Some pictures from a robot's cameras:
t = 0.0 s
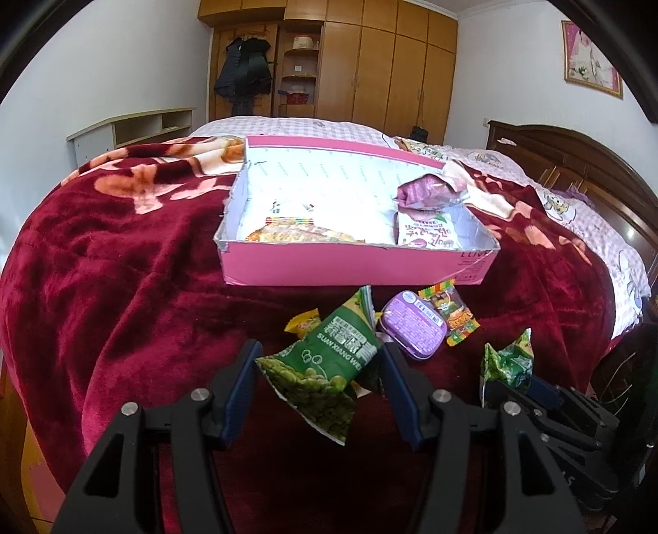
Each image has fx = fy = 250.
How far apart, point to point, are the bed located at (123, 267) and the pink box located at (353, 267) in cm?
21.0 cm

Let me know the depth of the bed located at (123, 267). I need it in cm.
18.2 cm

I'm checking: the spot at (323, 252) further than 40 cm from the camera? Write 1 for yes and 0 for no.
0

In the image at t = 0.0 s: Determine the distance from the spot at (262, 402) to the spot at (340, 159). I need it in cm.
28.5 cm

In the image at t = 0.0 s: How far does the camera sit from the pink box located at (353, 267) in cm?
20.5 cm

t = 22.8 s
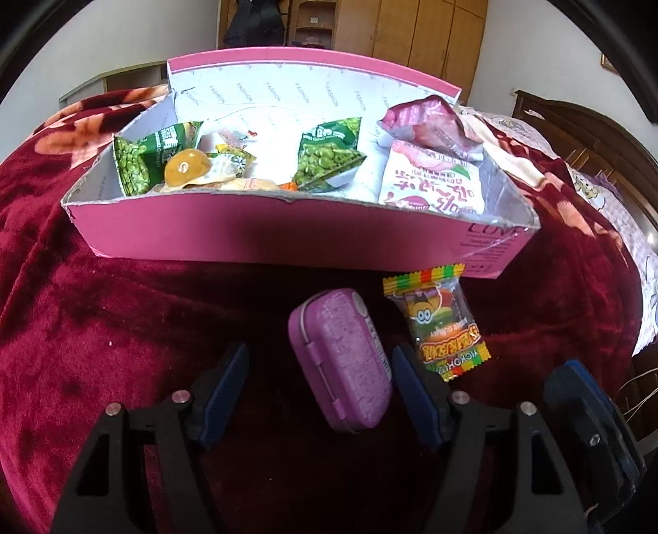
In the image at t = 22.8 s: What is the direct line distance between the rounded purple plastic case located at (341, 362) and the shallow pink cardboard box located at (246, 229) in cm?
6.5 cm

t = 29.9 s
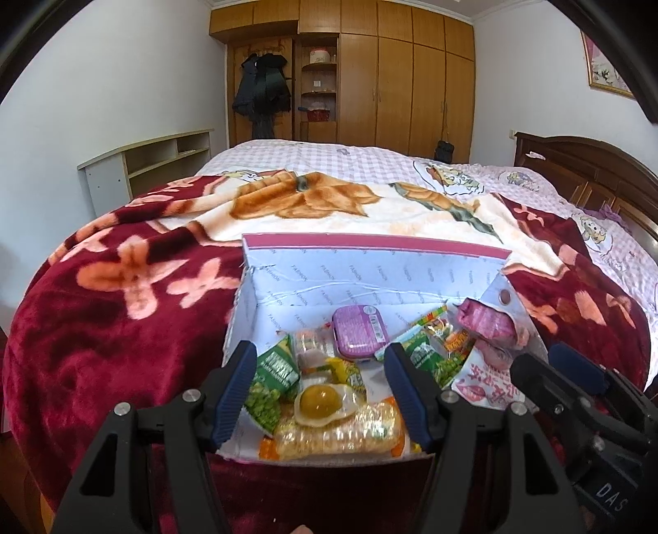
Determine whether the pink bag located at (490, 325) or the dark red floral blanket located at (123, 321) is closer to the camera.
the pink bag

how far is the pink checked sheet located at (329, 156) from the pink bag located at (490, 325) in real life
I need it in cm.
83.6 cm

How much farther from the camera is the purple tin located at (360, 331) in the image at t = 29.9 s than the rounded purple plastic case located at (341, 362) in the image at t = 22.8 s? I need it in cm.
13.6 cm

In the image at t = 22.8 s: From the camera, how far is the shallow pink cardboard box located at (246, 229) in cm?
10.2 cm

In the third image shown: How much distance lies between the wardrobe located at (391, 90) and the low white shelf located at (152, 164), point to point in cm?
239.6 cm

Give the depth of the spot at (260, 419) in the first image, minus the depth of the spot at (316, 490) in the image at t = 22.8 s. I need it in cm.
6.5 cm

